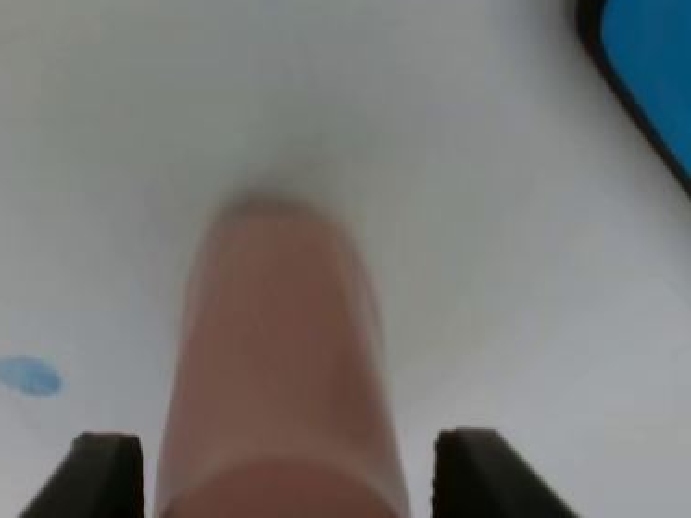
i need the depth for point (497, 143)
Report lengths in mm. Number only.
165
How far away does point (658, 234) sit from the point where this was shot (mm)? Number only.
173
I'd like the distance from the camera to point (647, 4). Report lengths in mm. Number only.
155
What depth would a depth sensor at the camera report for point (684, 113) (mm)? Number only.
162
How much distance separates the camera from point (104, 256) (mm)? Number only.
161
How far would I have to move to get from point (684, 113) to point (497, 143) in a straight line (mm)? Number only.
25
